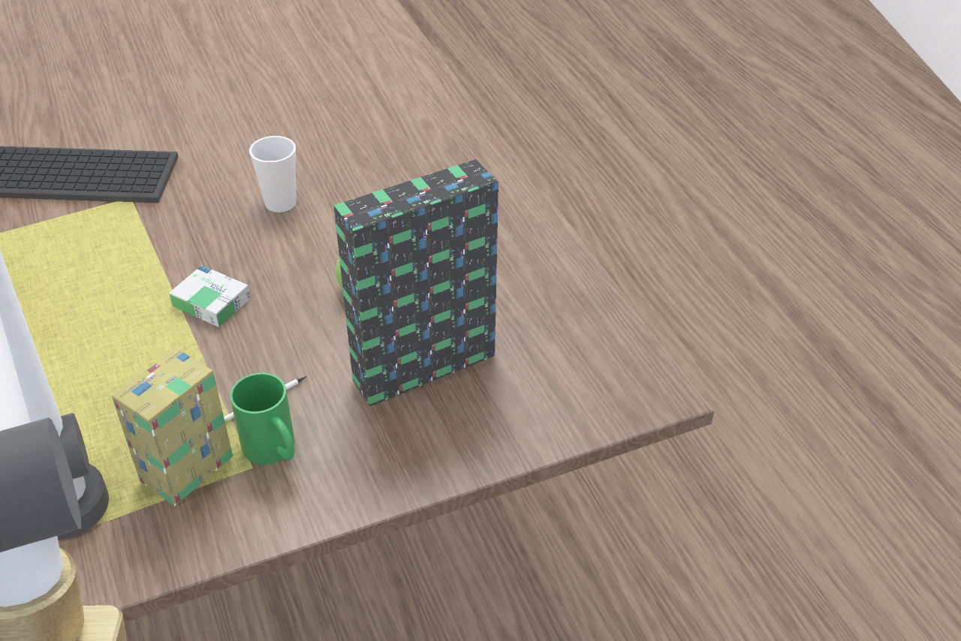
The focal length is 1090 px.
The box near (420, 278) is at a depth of 1.37 meters.
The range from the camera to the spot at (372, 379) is 1.44 meters.
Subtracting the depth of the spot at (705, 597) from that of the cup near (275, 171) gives -0.42 meters.
